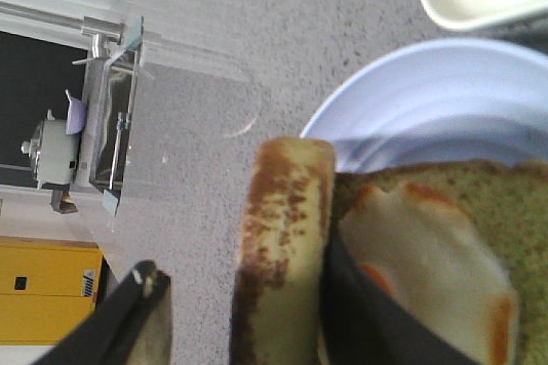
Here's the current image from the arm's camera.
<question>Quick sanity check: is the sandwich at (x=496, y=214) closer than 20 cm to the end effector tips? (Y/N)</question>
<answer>Y</answer>
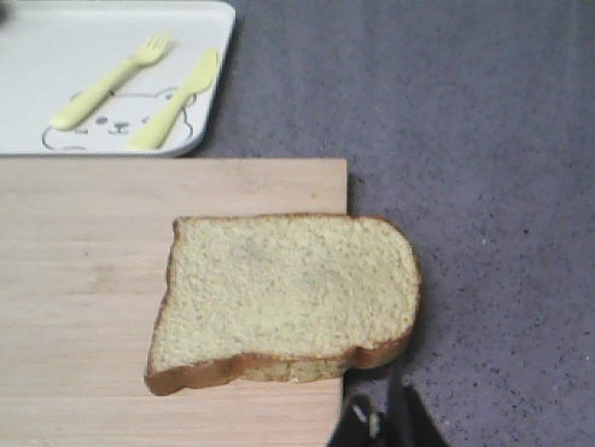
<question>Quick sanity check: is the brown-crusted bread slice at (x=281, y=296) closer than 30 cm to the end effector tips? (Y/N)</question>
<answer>Y</answer>
